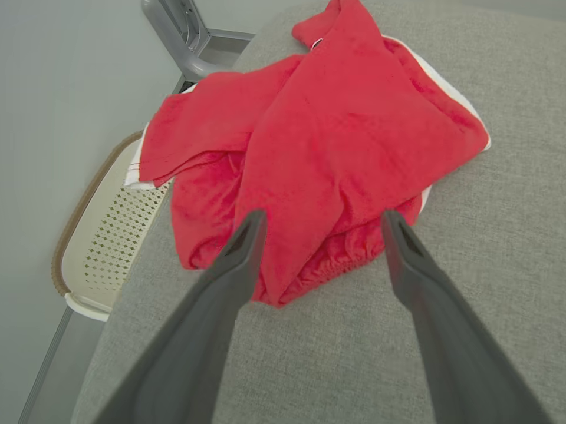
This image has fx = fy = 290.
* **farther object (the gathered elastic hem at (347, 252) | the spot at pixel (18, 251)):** the spot at pixel (18, 251)
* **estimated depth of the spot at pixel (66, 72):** 432 mm
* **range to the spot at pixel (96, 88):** 483 mm
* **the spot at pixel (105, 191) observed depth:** 522 mm
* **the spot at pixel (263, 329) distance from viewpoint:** 174 mm
